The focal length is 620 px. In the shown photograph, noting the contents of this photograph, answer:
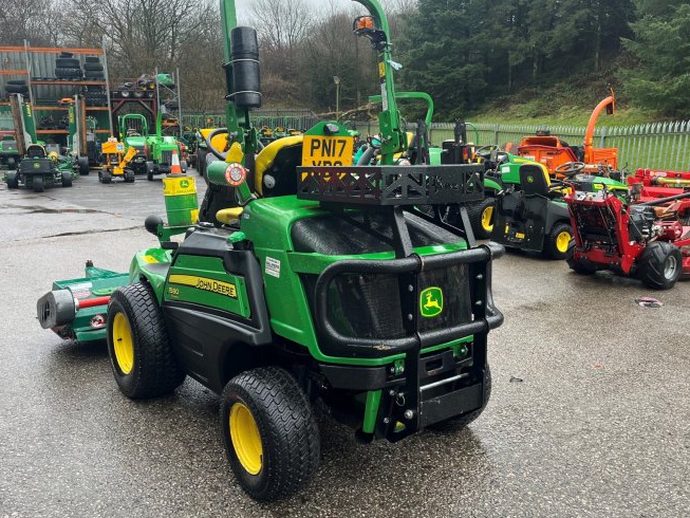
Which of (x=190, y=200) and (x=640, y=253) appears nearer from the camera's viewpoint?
(x=190, y=200)

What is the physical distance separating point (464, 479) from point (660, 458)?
1055mm

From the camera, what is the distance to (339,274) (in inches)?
99.0

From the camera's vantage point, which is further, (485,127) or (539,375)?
(485,127)

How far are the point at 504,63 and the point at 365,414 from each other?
30509mm

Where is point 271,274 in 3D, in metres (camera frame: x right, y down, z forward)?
(-0.34, 0.07, 2.80)

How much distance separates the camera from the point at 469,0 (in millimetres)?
29371

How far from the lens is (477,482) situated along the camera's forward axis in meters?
2.93

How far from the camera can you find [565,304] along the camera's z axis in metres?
6.04

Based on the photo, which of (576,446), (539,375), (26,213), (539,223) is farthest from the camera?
(26,213)

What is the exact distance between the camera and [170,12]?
35191mm

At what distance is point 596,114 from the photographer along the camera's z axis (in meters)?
11.1

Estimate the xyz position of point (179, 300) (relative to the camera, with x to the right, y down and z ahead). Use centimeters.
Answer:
(-92, 23, 342)

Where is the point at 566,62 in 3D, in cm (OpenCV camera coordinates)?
(1077, -951, 2976)

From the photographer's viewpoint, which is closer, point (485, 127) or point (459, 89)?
point (485, 127)

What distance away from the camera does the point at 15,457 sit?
313cm

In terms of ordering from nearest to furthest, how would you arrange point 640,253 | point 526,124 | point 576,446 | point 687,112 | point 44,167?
1. point 576,446
2. point 640,253
3. point 44,167
4. point 687,112
5. point 526,124

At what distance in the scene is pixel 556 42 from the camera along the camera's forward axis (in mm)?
27679

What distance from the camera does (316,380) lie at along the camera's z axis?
295 centimetres

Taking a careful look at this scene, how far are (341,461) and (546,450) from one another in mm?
1067

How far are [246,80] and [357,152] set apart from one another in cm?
662

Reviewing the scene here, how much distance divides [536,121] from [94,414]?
1010 inches

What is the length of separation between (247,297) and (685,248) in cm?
597
